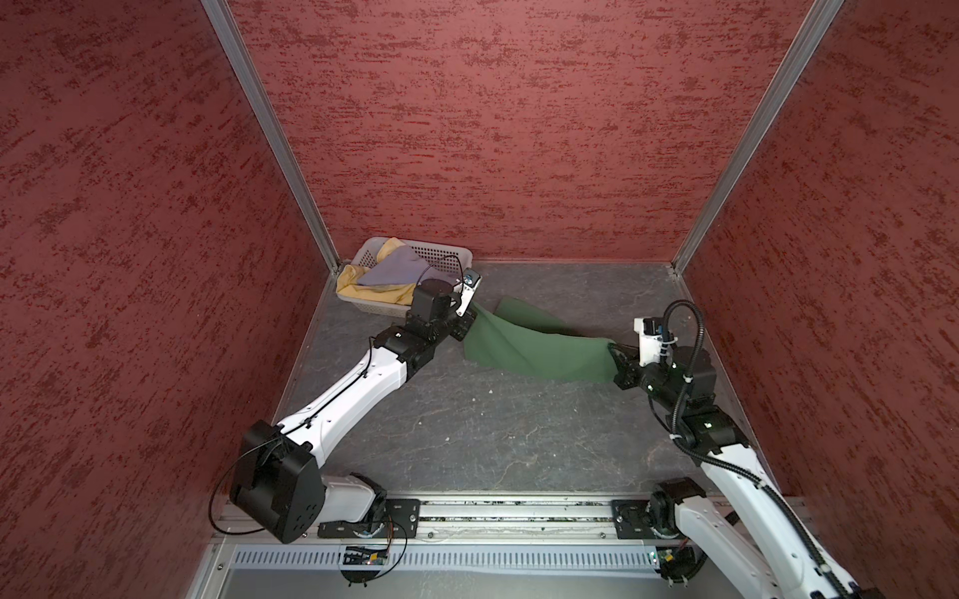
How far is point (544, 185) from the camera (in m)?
1.051
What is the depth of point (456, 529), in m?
0.740
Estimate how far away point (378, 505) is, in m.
0.660
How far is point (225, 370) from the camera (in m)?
0.769
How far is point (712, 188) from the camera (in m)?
1.063
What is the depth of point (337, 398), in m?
0.479
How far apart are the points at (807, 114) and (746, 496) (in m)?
0.812
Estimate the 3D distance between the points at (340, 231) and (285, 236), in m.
0.208
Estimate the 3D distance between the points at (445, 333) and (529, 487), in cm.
40.8
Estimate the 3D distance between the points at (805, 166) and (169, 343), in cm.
131.7
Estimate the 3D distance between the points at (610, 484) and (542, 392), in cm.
25.6
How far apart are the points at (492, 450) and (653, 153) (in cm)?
87.6
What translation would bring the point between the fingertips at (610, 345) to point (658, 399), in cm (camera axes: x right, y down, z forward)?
4.2, 7.8, -13.7
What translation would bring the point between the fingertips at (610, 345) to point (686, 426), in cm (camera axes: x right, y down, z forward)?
5.0, 9.9, -21.3
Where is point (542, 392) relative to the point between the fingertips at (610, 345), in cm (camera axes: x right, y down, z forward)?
-12.4, 14.3, 16.0
